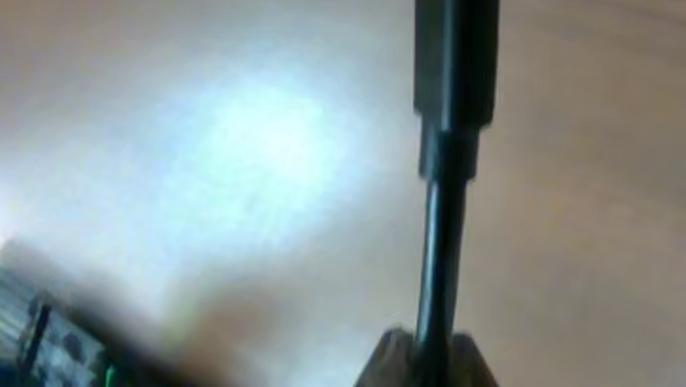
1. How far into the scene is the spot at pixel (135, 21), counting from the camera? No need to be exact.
about 34 cm
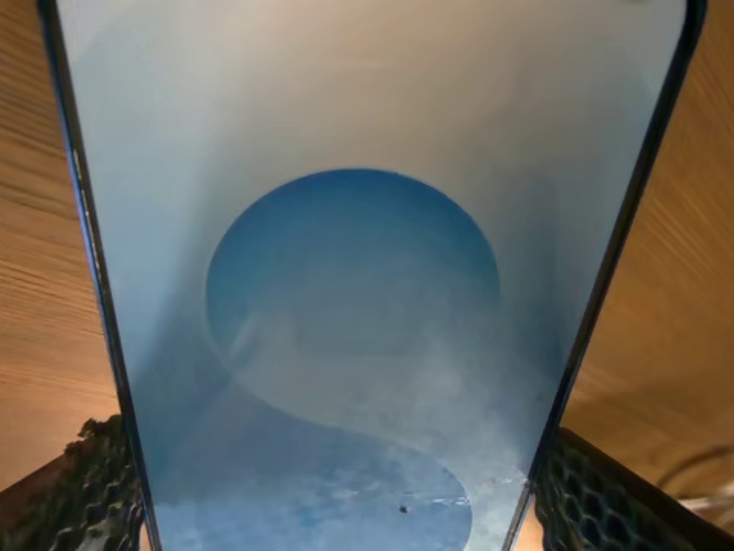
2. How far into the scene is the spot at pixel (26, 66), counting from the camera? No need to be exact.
about 10 cm
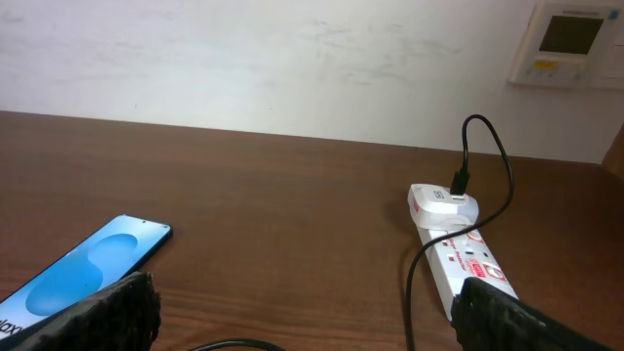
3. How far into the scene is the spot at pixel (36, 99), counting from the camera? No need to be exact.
about 61 cm
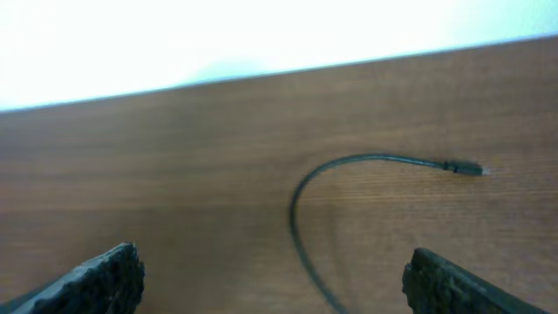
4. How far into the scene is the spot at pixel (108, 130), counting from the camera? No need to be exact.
about 34 cm
